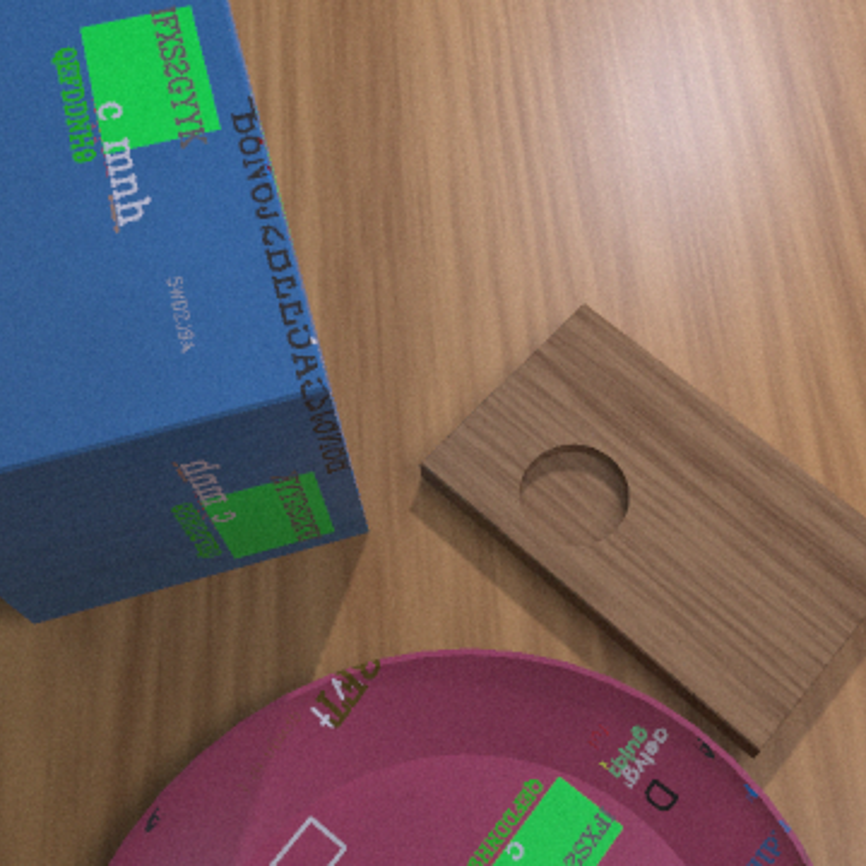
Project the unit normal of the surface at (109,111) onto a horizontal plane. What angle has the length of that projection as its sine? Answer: 0°.
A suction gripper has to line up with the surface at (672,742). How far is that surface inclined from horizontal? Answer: 36°.
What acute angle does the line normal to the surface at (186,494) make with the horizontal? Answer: 0°.
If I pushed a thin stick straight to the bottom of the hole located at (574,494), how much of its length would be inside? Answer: 0.5 centimetres.
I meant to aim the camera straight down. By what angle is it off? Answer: 26°.
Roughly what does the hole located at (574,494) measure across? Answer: 2.8 centimetres.
